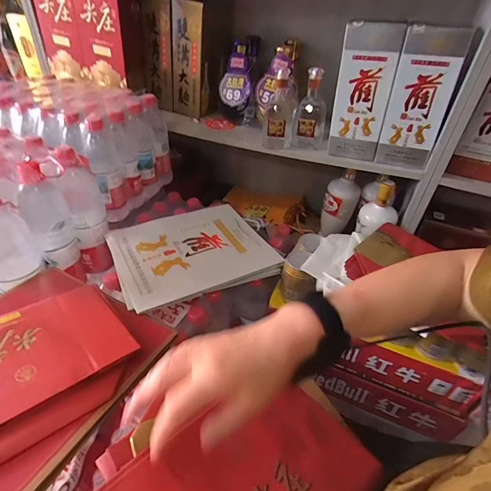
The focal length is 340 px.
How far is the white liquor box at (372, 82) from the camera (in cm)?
66.9
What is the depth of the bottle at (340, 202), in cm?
88.4
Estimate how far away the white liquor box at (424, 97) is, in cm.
65.3
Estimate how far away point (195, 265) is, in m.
0.670
